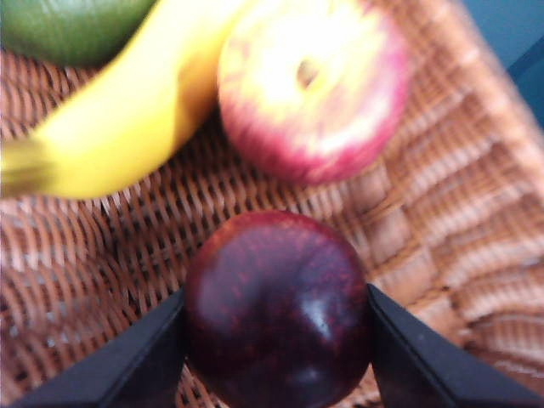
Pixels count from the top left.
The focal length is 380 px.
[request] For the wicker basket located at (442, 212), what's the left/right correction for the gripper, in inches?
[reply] right by 2.7 inches
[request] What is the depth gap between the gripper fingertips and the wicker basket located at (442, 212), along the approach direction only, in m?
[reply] 0.047 meters
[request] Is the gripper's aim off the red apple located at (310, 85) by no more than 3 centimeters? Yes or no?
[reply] no
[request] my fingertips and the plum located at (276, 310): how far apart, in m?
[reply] 0.034 meters
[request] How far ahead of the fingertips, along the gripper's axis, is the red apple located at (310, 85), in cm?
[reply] 2.7 centimeters
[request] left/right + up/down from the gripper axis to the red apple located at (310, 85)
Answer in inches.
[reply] right by 0.4 inches, up by 2.5 inches
